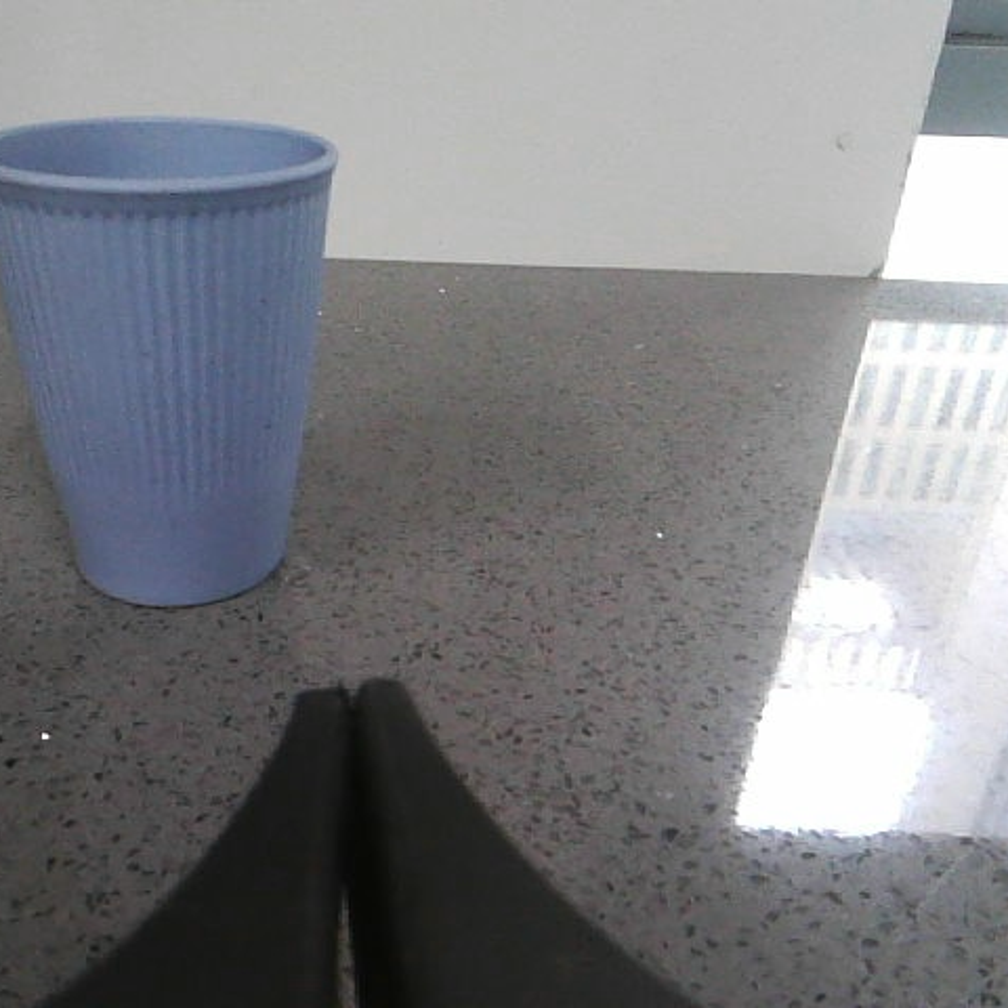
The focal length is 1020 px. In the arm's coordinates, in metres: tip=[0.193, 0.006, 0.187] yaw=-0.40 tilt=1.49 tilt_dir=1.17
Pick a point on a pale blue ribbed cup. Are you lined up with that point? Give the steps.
Pale blue ribbed cup: pixel (162, 358)
Spot straight below the gripper: below the picture
Gap right in the picture ≈ -0.041 m
Gap up in the picture ≈ 0.117 m
Picture right, in the arm's axes = (cos(yaw), sin(yaw)) = (cos(-0.40), sin(-0.40)) = (0.921, -0.389)
Picture up, in the arm's axes = (-sin(yaw), cos(yaw)) = (0.389, 0.921)
Move = gap right · picture right + gap up · picture up = -0.041 · (0.921, -0.389) + 0.117 · (0.389, 0.921) = (0.008, 0.124) m
Goal = tip + move = (0.193, 0.006) + (0.008, 0.124) = (0.201, 0.130) m
Distance to move = √(0.008² + 0.124²) = 0.124 m
Lined up (within 0.02 m)? 0.124 ≥ 0.02, so no
